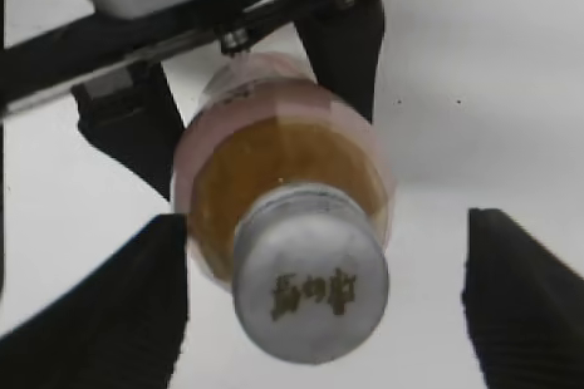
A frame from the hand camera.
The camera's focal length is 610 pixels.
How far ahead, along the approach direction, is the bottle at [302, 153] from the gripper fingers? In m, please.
0.02m
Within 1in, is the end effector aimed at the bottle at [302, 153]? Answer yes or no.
yes
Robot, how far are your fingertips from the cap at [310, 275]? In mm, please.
22mm
